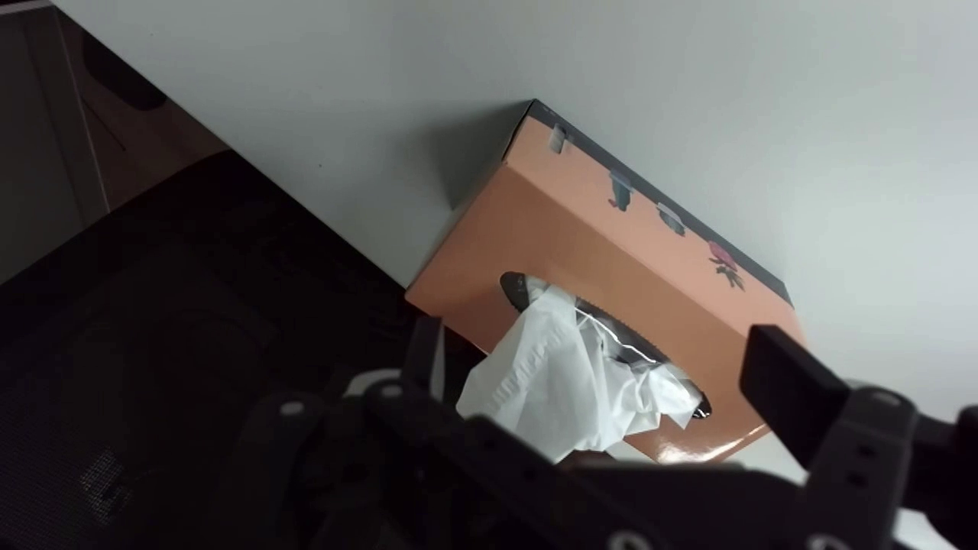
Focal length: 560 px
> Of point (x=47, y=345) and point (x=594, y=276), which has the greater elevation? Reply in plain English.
It's point (x=594, y=276).
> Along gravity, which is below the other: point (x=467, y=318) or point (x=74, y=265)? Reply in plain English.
Point (x=74, y=265) is lower.
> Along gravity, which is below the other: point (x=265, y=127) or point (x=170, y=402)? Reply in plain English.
Point (x=265, y=127) is lower.
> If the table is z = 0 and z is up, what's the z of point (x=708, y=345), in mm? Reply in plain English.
It's 124 millimeters up.
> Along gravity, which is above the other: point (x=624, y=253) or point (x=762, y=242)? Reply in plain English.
It's point (x=624, y=253).
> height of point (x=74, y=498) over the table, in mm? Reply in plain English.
It's 186 millimeters up.
